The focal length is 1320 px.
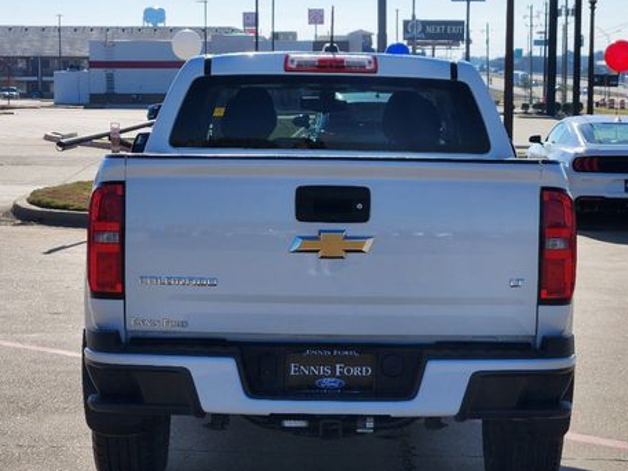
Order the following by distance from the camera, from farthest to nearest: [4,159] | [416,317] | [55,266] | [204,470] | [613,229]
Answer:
[4,159] > [613,229] > [55,266] > [204,470] > [416,317]

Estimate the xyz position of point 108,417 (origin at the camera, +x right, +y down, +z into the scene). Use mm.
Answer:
(-855, 758, 5473)

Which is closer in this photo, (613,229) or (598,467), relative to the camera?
(598,467)

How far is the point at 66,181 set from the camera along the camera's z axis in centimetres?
2340

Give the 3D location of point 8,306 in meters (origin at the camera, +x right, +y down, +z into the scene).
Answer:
(-2.51, 0.58, 10.86)

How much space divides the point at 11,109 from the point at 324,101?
2791 inches

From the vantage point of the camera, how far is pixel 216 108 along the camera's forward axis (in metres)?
7.28

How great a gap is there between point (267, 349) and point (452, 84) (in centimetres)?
222

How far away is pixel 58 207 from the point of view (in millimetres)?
17476

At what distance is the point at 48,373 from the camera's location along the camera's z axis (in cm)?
832

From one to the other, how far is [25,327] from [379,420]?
5.27 metres

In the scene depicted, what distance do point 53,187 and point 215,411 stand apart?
50.3ft

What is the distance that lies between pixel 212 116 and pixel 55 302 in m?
4.41

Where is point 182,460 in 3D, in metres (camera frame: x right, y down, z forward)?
(-0.65, 1.11, 6.50)

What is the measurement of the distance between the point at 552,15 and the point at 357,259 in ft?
164

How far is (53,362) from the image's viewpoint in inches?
341

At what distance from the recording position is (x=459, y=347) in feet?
16.9

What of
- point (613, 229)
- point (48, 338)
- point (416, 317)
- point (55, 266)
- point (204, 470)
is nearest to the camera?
point (416, 317)

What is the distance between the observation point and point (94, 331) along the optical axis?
5.26m

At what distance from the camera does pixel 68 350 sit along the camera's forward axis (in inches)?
357

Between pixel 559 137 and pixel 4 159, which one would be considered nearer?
pixel 559 137

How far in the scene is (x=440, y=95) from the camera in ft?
23.4
